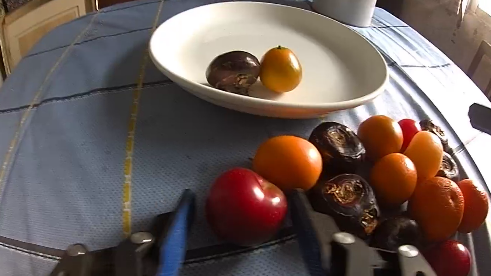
In the OpenGL convention, where the camera looks down the negative z axis, which object has the more negative z value, the red fruit at (245,208) or the dark purple fruit at (233,71)? Answer in JSON.
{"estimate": "the dark purple fruit"}
In a re-render with exponential distance fog, which would show stronger contrast, the dark purple fruit at (233,71) or the red fruit at (245,208)? Answer in JSON.
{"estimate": "the red fruit"}
The white plate at (344,69) lands on which side, right or left, if the image is flipped side-to-side? Answer in JSON.
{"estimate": "left"}
